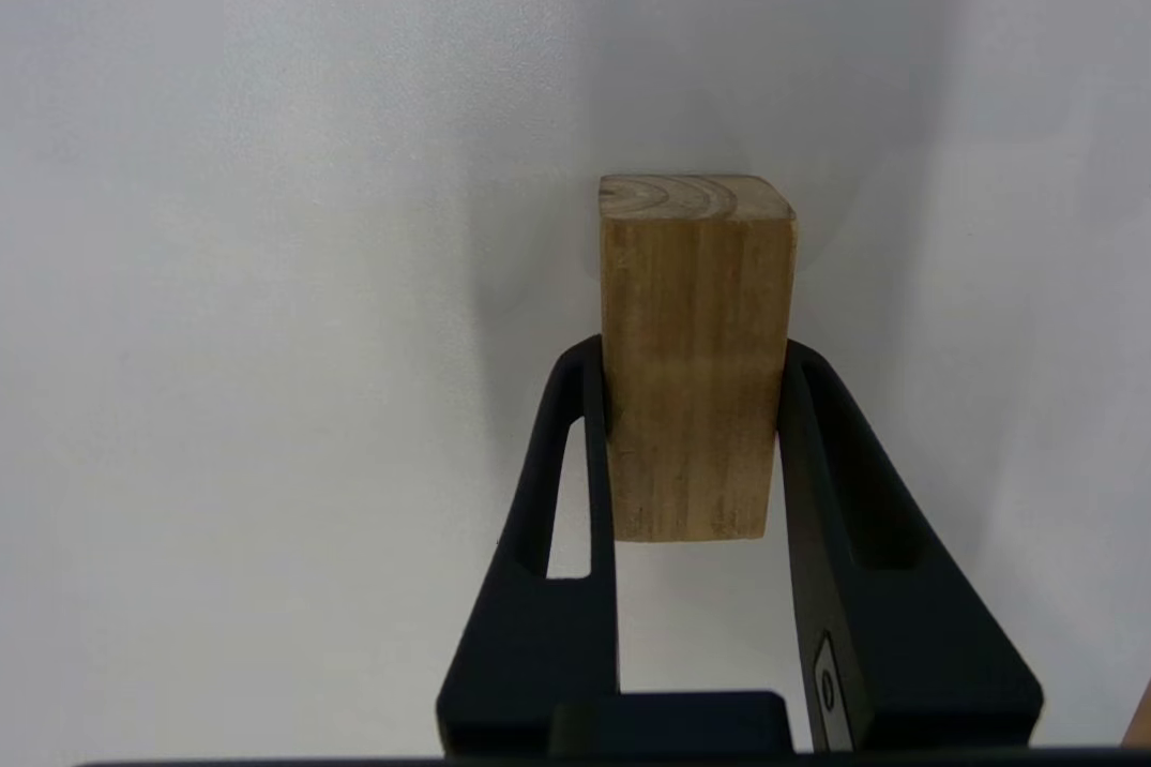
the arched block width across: 3 centimeters.
